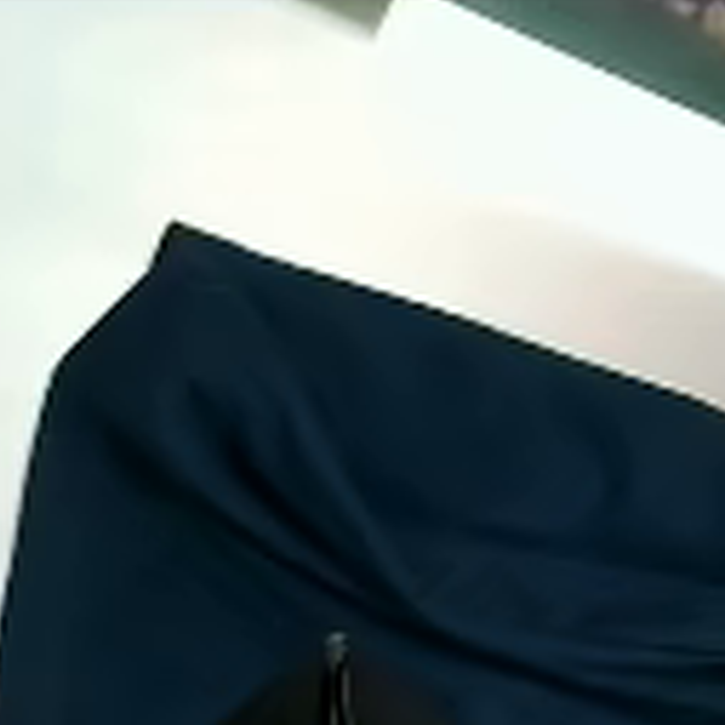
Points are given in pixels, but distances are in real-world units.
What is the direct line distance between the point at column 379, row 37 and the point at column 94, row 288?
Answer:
9.8 cm
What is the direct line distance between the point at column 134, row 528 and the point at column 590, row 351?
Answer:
13.4 cm
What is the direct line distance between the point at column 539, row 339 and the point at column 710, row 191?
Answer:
6.2 cm
